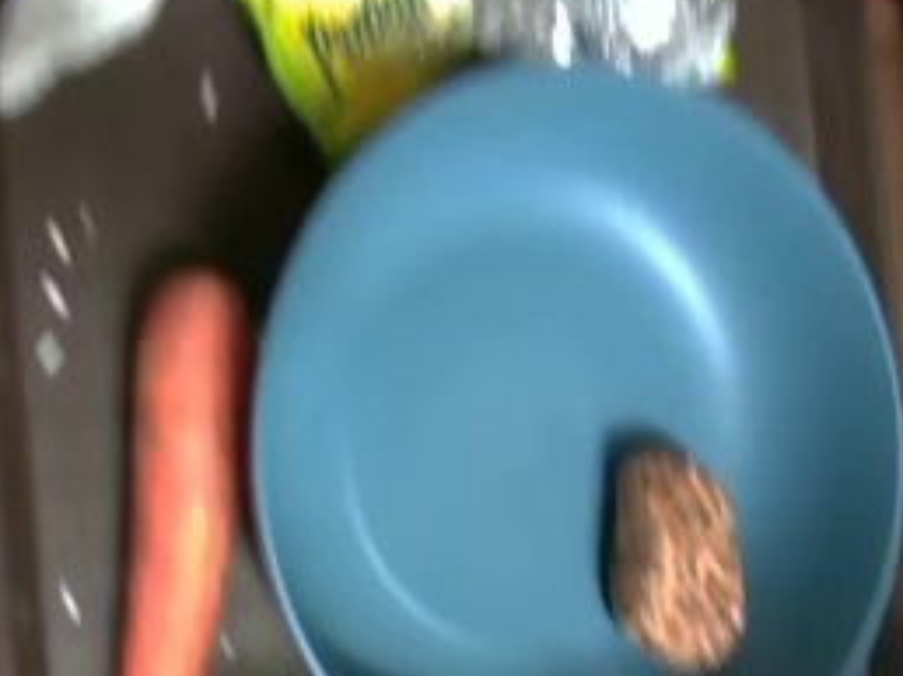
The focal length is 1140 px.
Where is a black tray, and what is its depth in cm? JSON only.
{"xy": [169, 183], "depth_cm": 30.4}
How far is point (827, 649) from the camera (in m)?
0.327
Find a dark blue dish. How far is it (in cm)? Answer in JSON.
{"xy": [579, 285], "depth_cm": 34.6}
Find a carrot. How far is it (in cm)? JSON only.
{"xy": [190, 359], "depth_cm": 28.0}
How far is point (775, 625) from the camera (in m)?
0.339
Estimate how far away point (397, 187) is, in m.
0.296
